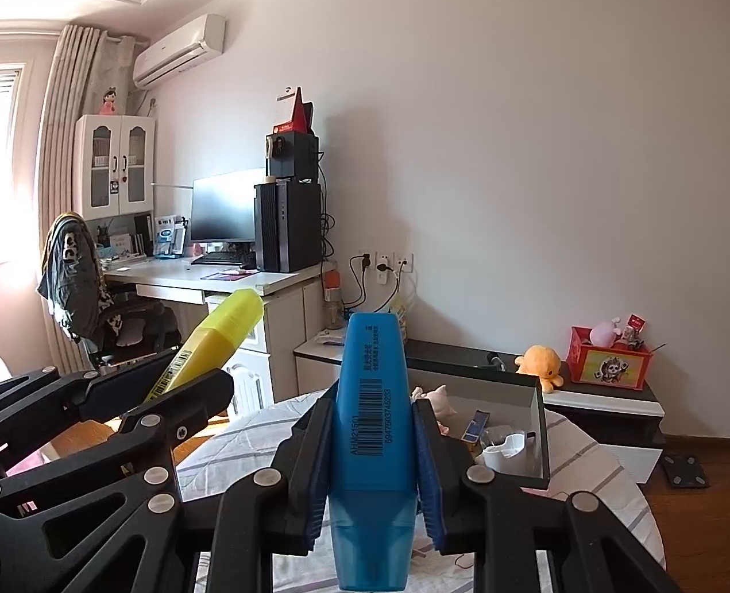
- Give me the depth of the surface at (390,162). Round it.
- The surface at (390,162) is at a depth of 147 centimetres.
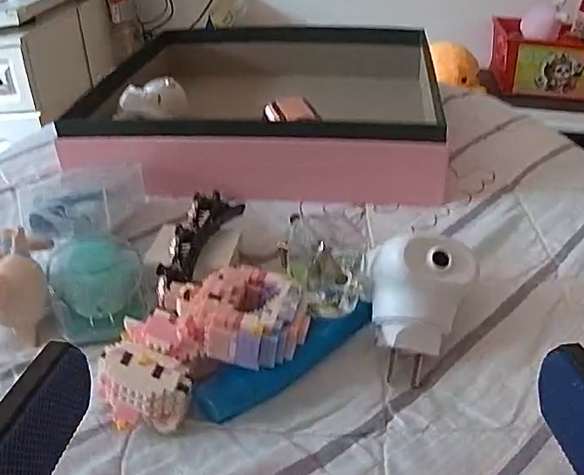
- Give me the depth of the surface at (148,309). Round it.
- The surface at (148,309) is at a depth of 27 centimetres.
